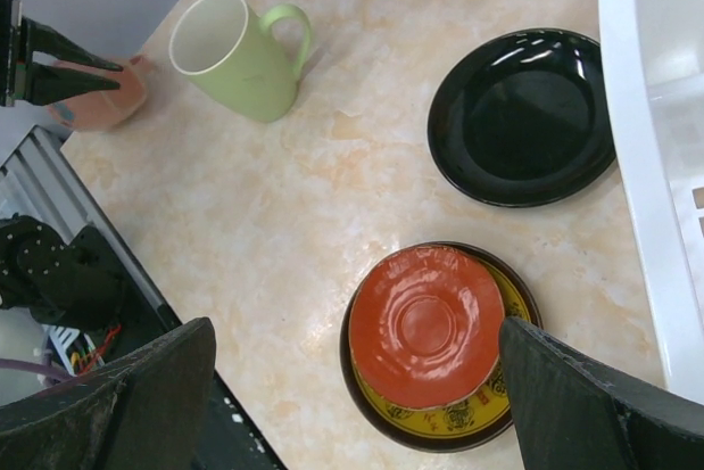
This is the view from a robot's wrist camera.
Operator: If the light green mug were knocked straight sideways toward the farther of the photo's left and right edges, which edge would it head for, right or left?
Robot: right
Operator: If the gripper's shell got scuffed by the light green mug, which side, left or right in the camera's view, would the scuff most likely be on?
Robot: left
